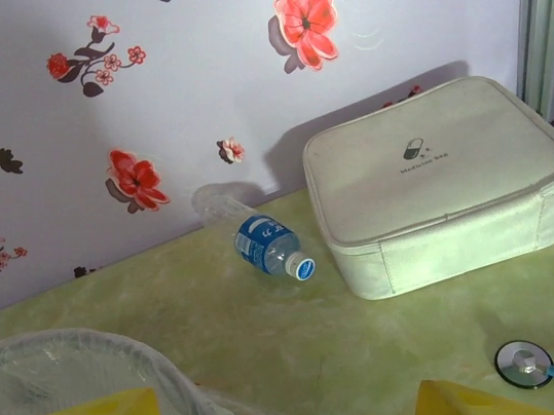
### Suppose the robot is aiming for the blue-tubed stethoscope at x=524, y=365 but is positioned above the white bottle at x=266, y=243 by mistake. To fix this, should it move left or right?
right

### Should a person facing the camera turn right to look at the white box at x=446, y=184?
no

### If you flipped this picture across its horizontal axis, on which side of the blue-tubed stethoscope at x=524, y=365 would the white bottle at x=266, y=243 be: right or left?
left

